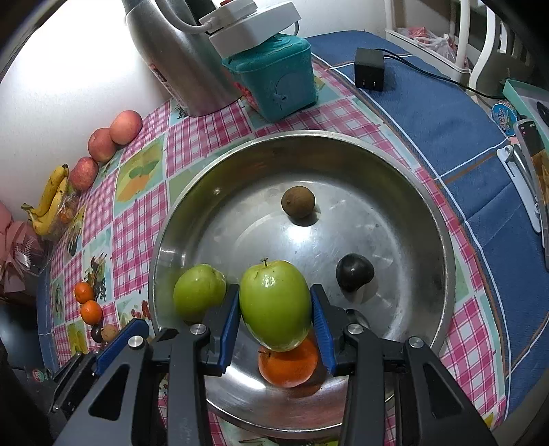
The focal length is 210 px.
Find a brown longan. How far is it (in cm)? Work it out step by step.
Location: (298, 202)
Edge pixels: (286, 190), (310, 214)
Apparent size = sqrt((310 - 286)^2 + (214 - 190)^2) = 34 px
Real size: about 2.6 cm
Distance from the camera = focal length * real size / apparent size = 210 * 2.6 / 34 = 16.1 cm
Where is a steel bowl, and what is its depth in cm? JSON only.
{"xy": [442, 261], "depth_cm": 10.0}
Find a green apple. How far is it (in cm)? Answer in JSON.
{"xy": [274, 304], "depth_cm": 9.4}
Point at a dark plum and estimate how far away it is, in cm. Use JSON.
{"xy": [353, 272], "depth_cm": 12.6}
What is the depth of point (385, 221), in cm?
14.5
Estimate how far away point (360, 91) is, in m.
0.199
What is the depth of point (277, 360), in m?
0.111
